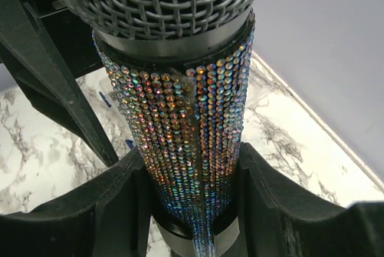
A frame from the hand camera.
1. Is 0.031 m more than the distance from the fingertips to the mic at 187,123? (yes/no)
no
